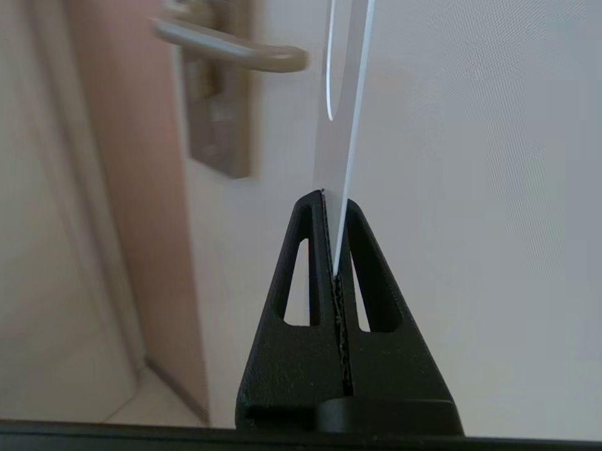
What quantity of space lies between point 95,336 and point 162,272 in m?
0.265

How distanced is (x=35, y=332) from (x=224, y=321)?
0.414 metres

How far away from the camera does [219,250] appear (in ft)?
1.795

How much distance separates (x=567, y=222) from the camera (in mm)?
254

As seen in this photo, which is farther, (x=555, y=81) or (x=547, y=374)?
(x=547, y=374)

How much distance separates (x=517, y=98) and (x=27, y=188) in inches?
27.29

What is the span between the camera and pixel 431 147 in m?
0.284

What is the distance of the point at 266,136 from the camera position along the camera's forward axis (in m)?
0.375

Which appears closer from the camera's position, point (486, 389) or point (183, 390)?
point (486, 389)

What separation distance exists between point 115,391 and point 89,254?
0.445 meters

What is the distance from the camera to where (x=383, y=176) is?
32.0 centimetres

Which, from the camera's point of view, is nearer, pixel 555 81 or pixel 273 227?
pixel 555 81

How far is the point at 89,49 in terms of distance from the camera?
58.1 cm

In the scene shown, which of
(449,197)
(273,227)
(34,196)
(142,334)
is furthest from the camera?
(142,334)

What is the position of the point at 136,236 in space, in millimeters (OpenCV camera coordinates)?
(-328, 22, 789)

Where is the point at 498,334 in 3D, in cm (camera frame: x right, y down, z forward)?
(15.8, 8.7, 32.7)

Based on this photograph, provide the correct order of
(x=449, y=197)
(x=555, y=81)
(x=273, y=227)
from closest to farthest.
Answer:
1. (x=555, y=81)
2. (x=449, y=197)
3. (x=273, y=227)

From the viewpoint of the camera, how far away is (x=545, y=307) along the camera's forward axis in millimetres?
290

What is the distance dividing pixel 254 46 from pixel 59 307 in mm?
751

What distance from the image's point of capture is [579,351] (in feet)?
0.954

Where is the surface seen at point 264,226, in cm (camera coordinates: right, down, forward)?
(-4.1, 0.1, 44.9)

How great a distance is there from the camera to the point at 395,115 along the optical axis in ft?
0.948

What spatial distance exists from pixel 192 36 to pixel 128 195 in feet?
1.742
